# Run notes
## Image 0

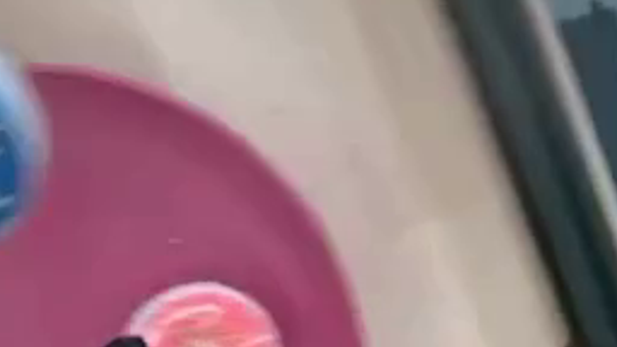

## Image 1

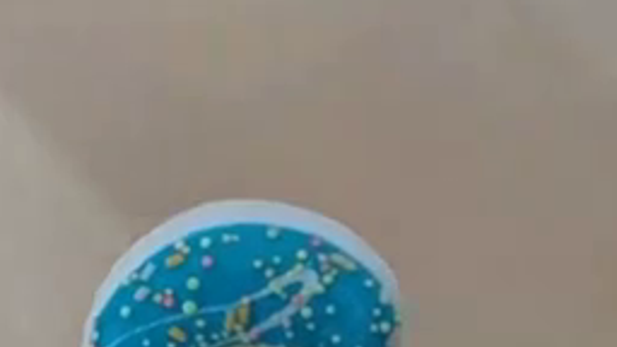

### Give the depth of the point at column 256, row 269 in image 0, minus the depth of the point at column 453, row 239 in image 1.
8.7 cm

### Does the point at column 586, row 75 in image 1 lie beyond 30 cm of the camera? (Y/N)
N

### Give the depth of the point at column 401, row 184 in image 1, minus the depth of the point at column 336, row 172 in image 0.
-11.4 cm

